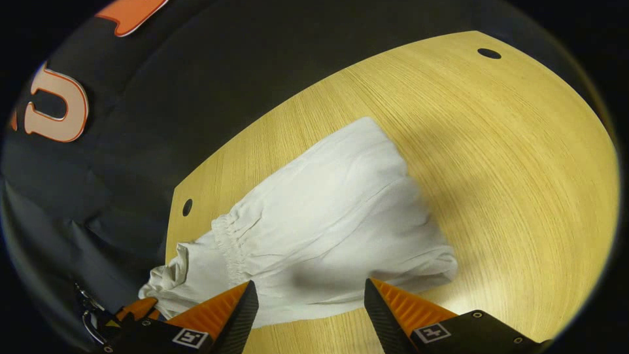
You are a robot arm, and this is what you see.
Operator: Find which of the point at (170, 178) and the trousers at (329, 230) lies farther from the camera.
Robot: point at (170, 178)
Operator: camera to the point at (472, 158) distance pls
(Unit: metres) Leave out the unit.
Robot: 0.199
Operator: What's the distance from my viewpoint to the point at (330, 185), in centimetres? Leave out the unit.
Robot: 23.2
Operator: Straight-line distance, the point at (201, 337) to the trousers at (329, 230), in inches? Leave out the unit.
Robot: 6.6
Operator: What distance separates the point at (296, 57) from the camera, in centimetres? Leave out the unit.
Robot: 36.6
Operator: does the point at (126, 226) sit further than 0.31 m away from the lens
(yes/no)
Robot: Yes.
